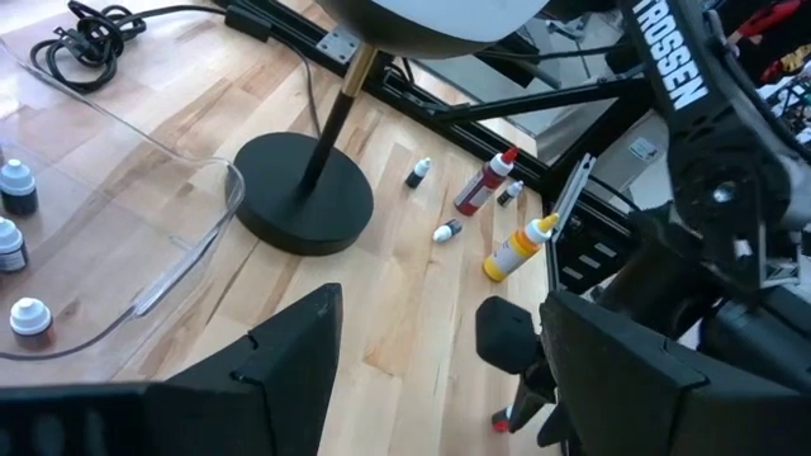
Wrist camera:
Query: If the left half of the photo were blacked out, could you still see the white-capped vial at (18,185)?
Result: No.
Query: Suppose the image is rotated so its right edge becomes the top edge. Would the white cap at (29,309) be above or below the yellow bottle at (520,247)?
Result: Below.
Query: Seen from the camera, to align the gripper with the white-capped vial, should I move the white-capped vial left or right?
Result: Right.
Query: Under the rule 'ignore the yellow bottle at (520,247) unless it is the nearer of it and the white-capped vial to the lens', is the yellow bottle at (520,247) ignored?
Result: Yes.
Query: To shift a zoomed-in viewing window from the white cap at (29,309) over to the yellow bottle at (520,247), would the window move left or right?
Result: Right.
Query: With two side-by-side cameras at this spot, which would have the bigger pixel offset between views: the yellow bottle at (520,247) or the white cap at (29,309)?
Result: The white cap.
